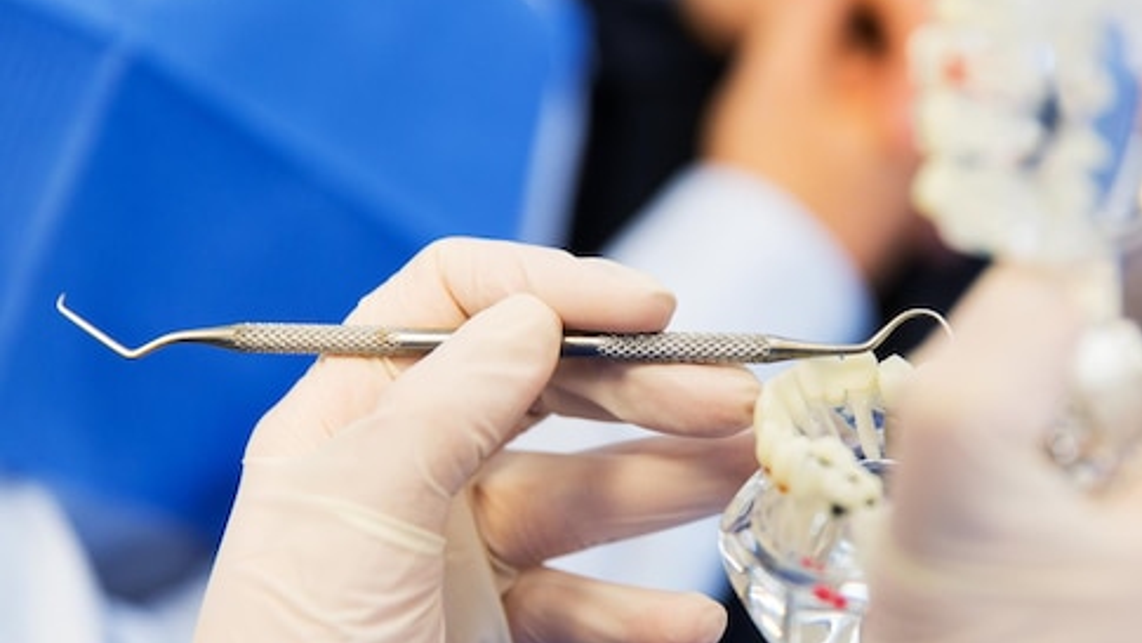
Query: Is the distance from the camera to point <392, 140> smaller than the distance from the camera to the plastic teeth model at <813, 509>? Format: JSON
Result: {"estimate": false}
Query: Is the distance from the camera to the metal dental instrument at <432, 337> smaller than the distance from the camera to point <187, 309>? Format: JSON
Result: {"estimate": true}
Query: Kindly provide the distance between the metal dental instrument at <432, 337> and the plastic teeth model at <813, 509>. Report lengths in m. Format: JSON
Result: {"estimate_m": 0.081}
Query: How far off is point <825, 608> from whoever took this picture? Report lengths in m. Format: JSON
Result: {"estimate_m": 0.443}
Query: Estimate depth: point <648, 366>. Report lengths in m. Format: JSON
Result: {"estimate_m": 0.462}
